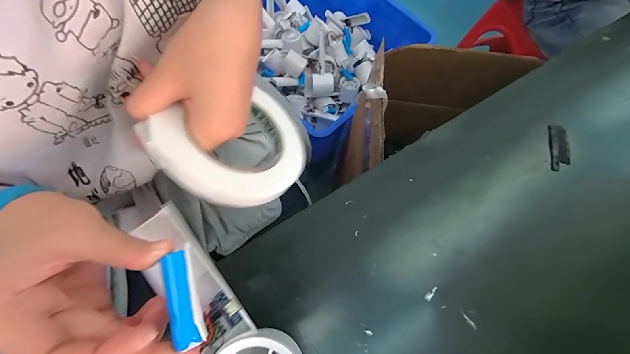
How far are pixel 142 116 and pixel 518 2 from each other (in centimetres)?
100.7

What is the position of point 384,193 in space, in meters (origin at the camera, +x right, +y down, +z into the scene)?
(0.059, 0.014, 0.252)

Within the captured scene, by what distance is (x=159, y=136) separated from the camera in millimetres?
195

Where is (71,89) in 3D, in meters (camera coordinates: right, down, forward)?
(-0.155, -0.056, 0.192)

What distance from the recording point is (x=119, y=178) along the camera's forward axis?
0.267 meters

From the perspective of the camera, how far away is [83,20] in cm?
17.9

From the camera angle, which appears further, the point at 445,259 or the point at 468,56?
the point at 468,56

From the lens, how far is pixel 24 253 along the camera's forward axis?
0.152 meters

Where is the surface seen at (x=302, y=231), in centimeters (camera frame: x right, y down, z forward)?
(-1.0, 4.3, 24.0)

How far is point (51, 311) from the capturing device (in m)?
0.145

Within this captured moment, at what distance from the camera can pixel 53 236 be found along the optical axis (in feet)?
0.527

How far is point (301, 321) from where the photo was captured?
8.37 inches

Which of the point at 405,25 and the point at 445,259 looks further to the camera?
the point at 405,25

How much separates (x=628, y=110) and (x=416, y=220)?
274 millimetres

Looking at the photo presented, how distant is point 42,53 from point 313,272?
216mm

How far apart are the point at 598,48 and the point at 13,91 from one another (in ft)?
1.666

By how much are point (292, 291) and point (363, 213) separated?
82mm

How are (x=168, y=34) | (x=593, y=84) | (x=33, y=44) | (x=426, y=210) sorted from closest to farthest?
1. (x=33, y=44)
2. (x=168, y=34)
3. (x=426, y=210)
4. (x=593, y=84)

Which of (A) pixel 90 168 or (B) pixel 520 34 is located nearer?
(A) pixel 90 168

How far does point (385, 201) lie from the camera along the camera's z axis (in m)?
0.249

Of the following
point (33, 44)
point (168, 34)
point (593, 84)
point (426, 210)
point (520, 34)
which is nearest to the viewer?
point (33, 44)

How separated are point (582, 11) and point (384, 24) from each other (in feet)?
1.599

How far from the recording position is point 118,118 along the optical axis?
235 millimetres
